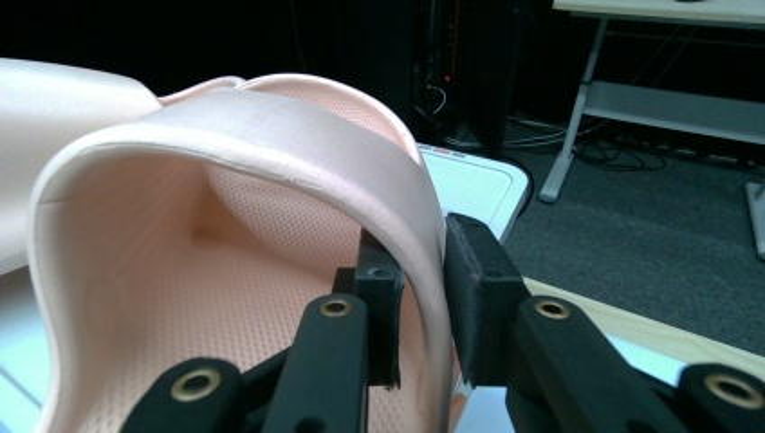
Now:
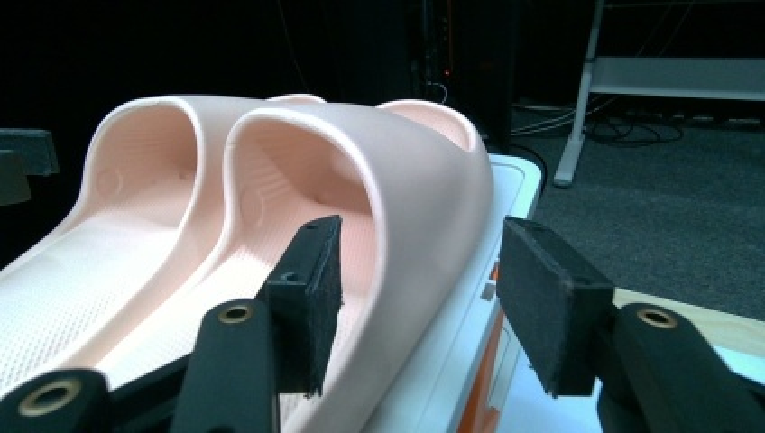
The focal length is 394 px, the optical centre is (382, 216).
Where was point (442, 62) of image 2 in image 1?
[444, 67]
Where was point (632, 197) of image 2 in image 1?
[612, 219]
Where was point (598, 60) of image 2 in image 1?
[593, 84]
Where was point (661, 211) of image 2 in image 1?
[637, 236]
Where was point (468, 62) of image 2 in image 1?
[469, 70]
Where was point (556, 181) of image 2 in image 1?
[541, 196]
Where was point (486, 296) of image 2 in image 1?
hidden
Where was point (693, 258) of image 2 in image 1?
[662, 283]
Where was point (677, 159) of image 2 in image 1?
[658, 188]
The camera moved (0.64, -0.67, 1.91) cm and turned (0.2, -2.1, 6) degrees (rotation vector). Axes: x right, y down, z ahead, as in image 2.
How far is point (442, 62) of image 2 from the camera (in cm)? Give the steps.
In image 1: (444, 67)
Lens distortion: small
With the camera's turn undone = (444, 67) rotated by (-0.2, 2.1, -6) degrees = (443, 61)
Disparity in x = 443 - 442 = 1 px, too small to triangulate
Estimated depth ~ 191.1 cm
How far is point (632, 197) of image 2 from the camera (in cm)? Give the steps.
In image 1: (612, 219)
Lens distortion: small
With the camera's turn undone = (612, 219) rotated by (-0.2, 2.1, -6) degrees = (631, 195)
Disparity in y = 195 - 197 = -2 px, too small to triangulate
Estimated depth ~ 148.0 cm
